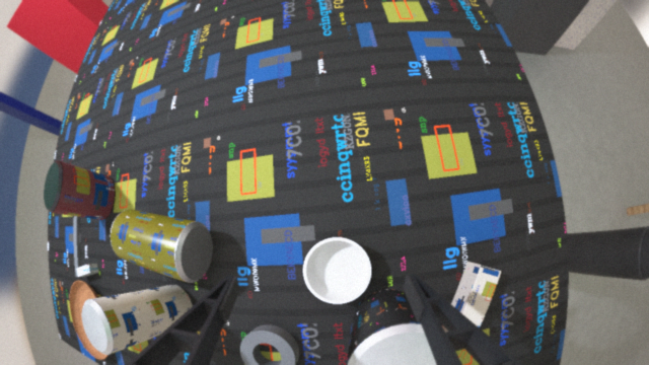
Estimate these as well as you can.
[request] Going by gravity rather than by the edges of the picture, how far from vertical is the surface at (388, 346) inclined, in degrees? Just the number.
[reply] 90
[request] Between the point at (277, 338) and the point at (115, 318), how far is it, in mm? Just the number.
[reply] 158
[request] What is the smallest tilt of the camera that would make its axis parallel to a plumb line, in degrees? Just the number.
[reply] 14
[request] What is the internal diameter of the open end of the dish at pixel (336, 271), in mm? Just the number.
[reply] 58
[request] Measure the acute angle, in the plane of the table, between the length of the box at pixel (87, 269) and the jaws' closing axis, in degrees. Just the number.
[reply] 18
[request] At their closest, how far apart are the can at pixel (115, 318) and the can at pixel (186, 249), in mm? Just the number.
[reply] 19
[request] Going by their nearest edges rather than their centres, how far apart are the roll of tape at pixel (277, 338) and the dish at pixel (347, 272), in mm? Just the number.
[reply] 61
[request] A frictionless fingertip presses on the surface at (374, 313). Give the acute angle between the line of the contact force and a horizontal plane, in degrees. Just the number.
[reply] 0
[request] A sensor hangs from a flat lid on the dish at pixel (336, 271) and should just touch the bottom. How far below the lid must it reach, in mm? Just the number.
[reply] 19
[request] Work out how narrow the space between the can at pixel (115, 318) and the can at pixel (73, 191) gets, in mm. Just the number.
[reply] 162
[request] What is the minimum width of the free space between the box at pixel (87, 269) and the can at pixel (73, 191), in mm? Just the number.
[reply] 77
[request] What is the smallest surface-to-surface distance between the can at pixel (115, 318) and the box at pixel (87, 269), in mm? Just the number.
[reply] 167
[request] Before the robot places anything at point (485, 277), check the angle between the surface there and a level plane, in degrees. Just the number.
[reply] 0
